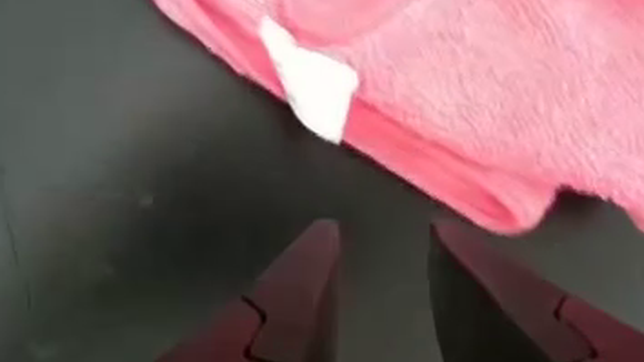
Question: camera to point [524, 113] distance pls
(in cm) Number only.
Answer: 17.2

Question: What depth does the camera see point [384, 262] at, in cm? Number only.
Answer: 18.7

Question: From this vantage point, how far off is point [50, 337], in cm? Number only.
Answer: 16.5

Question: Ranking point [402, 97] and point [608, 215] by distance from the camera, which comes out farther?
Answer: point [608, 215]

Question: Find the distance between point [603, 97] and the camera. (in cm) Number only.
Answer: 16.5

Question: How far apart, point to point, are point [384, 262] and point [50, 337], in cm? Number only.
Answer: 9.9

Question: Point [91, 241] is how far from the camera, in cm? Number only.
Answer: 16.7

